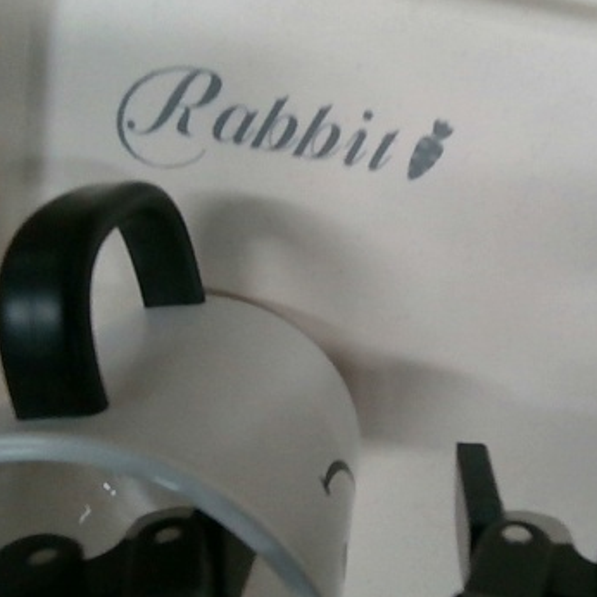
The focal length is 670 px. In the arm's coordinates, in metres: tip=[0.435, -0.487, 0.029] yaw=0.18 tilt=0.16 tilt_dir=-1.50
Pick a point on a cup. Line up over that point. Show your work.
Cup: pixel (214, 423)
Going straight down, the gripper lands at: (358, 501)
Gap right in the image ~ -0.022 m
Gap up in the image ~ 0.041 m
Image right, in the arm's axes = (cos(yaw), sin(yaw)) = (cos(0.18), sin(0.18)) = (0.984, 0.179)
Image up, in the arm's axes = (-sin(yaw), cos(yaw)) = (-0.179, 0.984)
Move = gap right * image right + gap up * image up = -0.022 * (0.984, 0.179) + 0.041 * (-0.179, 0.984) = (-0.029, 0.036) m
New position = tip + move = (0.435, -0.487) + (-0.029, 0.036) = (0.406, -0.451) m
Length of the move = sqrt((-0.029)**2 + 0.036**2) = 0.046 m
Lined up already (within 0.02 m)? 0.046 >= 0.02, so no
